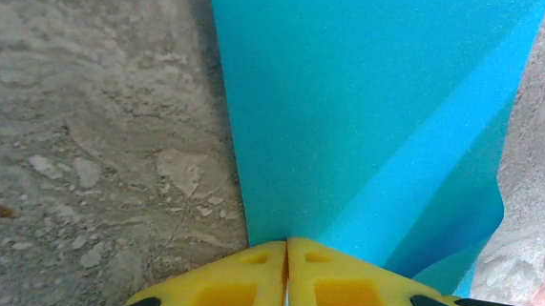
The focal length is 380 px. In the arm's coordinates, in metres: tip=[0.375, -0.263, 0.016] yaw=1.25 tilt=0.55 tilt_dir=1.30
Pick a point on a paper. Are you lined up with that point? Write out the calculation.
Paper: pixel (368, 71)
Where the gripper would land: (282, 259)
Gap right in the picture ≈ 0.021 m
Gap up in the picture ≈ 0.046 m
Picture right, in the arm's axes = (cos(yaw), sin(yaw)) = (cos(1.25), sin(1.25)) = (0.315, 0.949)
Picture up, in the arm's axes = (-sin(yaw), cos(yaw)) = (-0.949, 0.315)
Move = gap right · picture right + gap up · picture up = 0.021 · (0.315, 0.949) + 0.046 · (-0.949, 0.315) = (-0.037, 0.034) m
New position = tip + move = (0.375, -0.263) + (-0.037, 0.034) = (0.338, -0.229) m
Distance to move = √((-0.037)² + 0.034²) = 0.050 m
Lined up (within 0.02 m)? 0.050 ≥ 0.02, so no
